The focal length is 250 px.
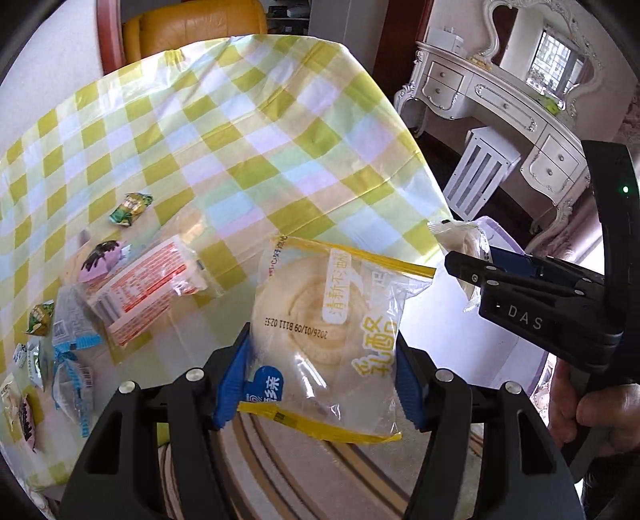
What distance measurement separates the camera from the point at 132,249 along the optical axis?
0.23 m

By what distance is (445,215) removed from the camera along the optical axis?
30.8 cm

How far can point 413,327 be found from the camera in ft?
1.12

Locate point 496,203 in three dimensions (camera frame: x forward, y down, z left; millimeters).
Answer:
(1385, -446, -1246)

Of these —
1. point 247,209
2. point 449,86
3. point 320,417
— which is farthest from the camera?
point 449,86

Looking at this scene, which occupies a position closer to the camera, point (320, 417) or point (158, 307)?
point (320, 417)

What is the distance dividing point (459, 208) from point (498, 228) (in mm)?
927

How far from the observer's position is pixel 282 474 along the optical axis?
0.11 meters

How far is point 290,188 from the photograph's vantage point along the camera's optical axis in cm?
29.7

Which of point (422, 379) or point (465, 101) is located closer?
point (422, 379)

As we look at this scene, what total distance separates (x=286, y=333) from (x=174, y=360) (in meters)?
0.15

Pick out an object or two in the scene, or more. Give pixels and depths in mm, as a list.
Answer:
- white dresser [499, 100]: 759 mm
- yellow-green checked cloth [248, 132]: 344 mm

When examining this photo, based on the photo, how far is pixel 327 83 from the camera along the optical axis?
12.09 inches

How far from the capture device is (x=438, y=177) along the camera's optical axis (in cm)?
140.1

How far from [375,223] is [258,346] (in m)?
0.22

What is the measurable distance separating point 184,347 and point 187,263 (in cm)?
7.6

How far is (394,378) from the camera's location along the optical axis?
0.10 m

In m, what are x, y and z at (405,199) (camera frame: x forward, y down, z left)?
(0.314, -0.090, -0.115)
